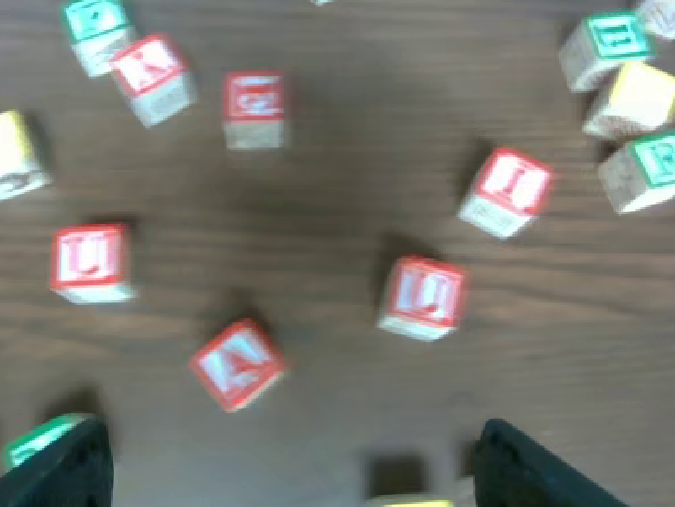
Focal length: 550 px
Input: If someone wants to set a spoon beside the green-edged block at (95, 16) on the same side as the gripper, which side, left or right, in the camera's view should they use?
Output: right
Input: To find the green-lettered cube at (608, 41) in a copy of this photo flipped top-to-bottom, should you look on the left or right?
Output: right
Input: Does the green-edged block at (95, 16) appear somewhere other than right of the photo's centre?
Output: yes
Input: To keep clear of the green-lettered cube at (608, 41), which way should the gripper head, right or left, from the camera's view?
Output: left
